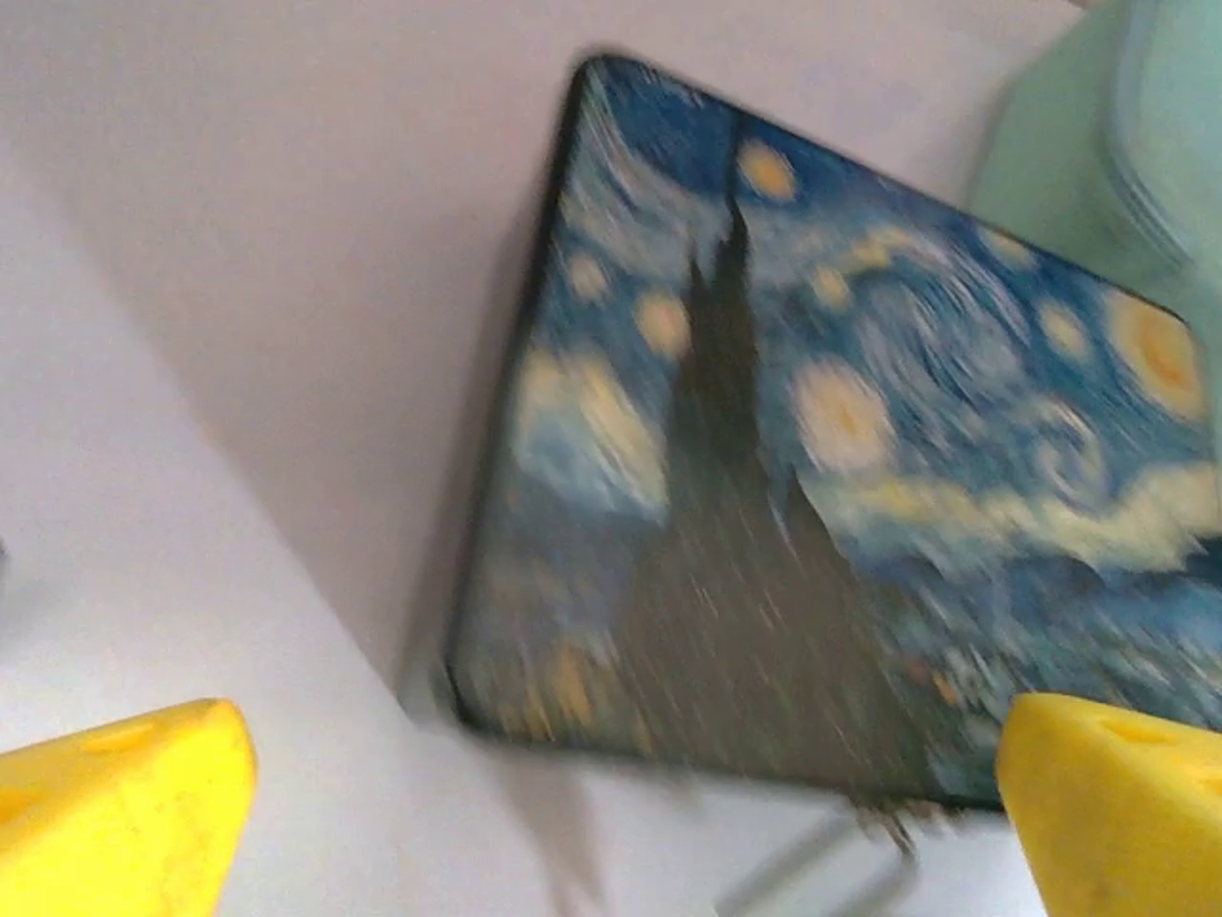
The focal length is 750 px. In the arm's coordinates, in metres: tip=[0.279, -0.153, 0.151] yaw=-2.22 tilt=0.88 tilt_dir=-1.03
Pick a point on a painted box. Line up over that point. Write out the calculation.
Painted box: pixel (764, 480)
Where the gripper would land: (510, 737)
Gap right in the image ≈ 0.058 m
Gap up in the image ≈ 0.057 m
Image right, in the arm's axes = (cos(yaw), sin(yaw)) = (cos(-2.22), sin(-2.22)) = (-0.605, -0.797)
Image up, in the arm's axes = (-sin(yaw), cos(yaw)) = (0.797, -0.605)
Move = gap right × image right + gap up × image up = 0.058 × (-0.605, -0.797) + 0.057 × (0.797, -0.605) = (0.010, -0.081) m
Target = tip + move = (0.279, -0.153) + (0.010, -0.081) = (0.289, -0.234) m
Length of the move = √(0.010² + (-0.081)²) = 0.082 m
Lined up already (within 0.02 m)? 0.082 ≥ 0.02, so no
